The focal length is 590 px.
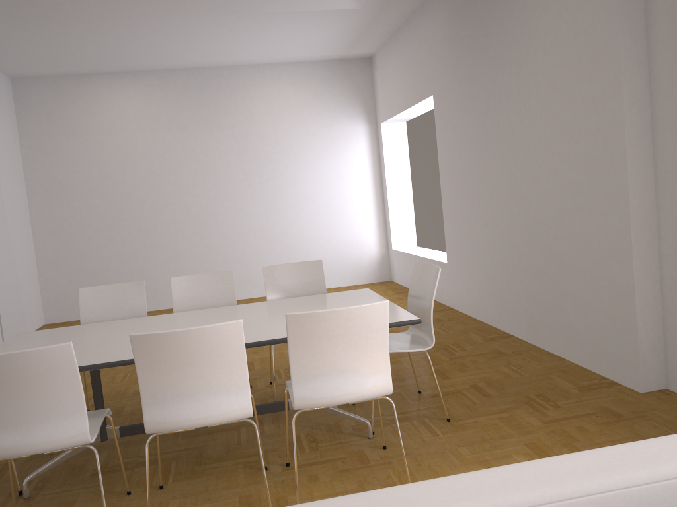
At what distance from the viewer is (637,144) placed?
358 centimetres

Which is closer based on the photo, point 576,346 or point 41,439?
point 41,439

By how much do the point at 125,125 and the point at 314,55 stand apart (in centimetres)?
293

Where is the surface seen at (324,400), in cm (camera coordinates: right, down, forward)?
(-7, 73, 268)

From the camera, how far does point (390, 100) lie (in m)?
8.31

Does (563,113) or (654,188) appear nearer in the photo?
(654,188)

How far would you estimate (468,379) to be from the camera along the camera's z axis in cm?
427

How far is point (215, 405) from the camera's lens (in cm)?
260

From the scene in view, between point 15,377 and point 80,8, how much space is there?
13.2ft

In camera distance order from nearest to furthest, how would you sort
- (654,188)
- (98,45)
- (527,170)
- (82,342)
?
(82,342)
(654,188)
(527,170)
(98,45)

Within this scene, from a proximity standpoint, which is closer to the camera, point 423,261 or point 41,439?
point 41,439

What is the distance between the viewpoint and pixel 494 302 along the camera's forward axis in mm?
5648

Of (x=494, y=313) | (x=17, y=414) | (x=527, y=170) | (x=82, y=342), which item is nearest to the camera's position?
(x=17, y=414)

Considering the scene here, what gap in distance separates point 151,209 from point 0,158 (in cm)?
202

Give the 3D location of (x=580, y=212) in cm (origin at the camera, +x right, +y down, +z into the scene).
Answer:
(170, -20, 411)

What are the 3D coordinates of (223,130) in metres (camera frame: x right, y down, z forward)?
(-1.71, -1.65, 8.74)

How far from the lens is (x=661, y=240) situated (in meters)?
3.62

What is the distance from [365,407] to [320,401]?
130 centimetres

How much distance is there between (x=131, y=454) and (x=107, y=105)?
6.23m

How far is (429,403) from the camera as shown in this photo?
387 centimetres

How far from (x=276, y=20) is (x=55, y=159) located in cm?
392

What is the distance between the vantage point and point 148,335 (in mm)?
2455

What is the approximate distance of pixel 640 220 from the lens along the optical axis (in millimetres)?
3615
